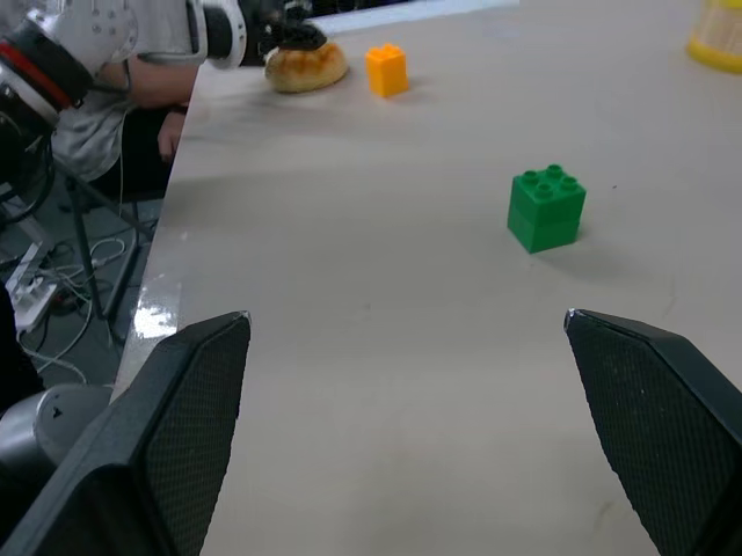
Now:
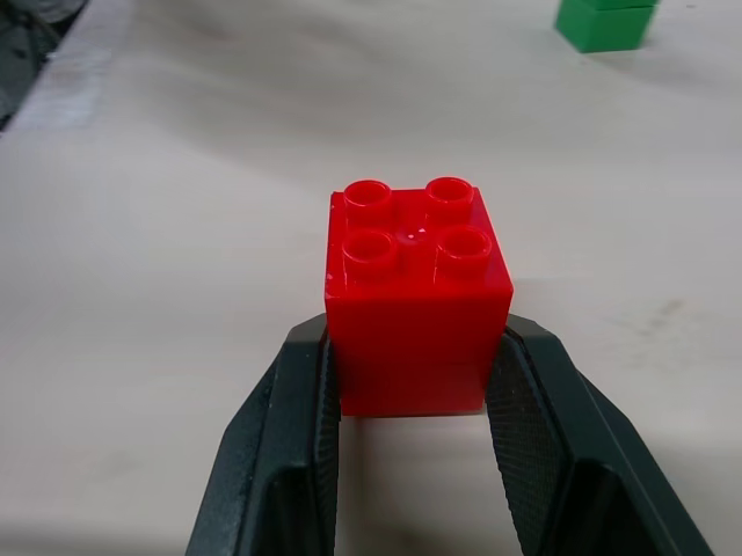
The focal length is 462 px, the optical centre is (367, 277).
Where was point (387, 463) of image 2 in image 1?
out of view
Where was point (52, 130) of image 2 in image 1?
hidden
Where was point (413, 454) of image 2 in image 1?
out of view
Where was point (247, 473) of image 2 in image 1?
on the gripper
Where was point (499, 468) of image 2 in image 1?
out of view
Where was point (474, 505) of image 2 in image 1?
out of view
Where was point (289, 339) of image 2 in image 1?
on the gripper
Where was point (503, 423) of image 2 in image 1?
on the gripper
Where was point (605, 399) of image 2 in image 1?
on the gripper
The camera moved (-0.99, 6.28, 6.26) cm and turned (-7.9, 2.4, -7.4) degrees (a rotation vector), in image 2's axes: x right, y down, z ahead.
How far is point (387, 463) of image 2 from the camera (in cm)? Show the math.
Same point in image 1: out of view, so can't triangulate
Depth by eye ≈ 9.0 cm
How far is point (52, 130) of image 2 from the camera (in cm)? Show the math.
Same point in image 1: hidden, so can't triangulate
Depth by eye ≈ 16.9 cm
